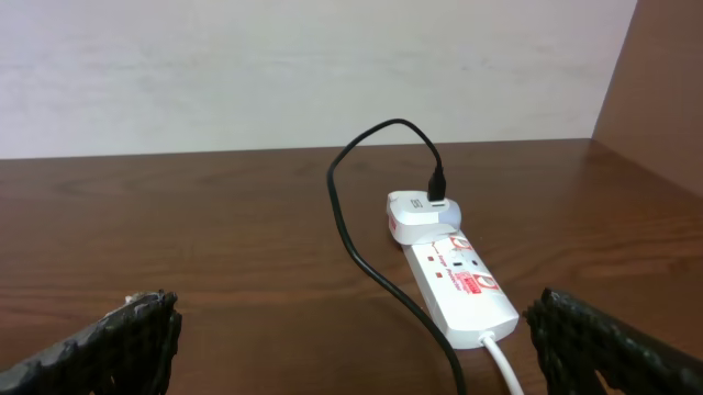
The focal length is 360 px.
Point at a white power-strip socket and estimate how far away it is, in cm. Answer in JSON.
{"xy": [472, 311], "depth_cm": 27.6}
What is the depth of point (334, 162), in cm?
54.1
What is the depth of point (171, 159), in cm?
57.4
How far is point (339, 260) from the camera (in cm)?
36.2
